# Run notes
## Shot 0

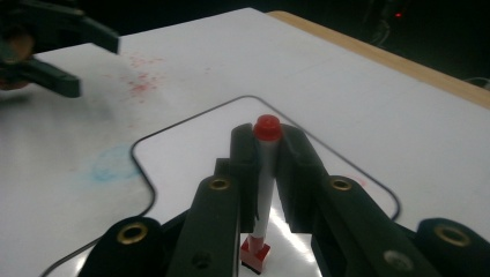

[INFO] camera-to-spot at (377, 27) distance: 1644 millimetres.
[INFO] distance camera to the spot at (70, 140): 255 millimetres.
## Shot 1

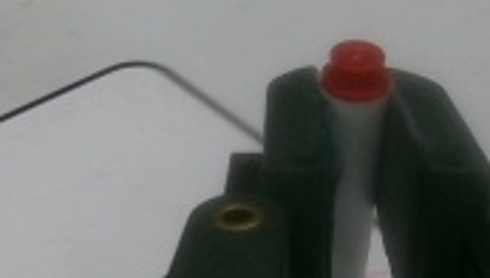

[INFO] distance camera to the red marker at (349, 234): 105 millimetres.
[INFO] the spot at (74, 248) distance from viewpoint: 214 millimetres.
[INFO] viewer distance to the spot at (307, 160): 78 millimetres.
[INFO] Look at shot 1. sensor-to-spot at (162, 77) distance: 284 millimetres.
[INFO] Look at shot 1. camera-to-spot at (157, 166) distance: 242 millimetres.
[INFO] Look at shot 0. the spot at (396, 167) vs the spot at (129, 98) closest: The spot at (396, 167).
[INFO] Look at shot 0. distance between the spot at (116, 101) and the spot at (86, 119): 41 millimetres.
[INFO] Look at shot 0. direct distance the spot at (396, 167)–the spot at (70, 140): 324 millimetres.
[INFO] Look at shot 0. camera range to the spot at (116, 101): 306 millimetres.
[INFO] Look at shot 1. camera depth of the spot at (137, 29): 316 millimetres.
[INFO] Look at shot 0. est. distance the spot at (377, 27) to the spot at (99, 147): 1881 millimetres.
